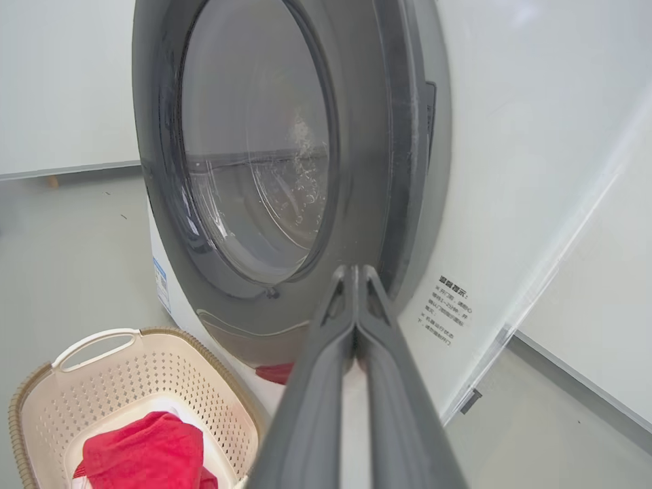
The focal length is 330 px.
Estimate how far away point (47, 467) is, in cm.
38.7
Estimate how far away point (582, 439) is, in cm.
67.7
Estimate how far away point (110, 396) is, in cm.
45.7
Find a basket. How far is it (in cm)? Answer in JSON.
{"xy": [77, 401], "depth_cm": 42.4}
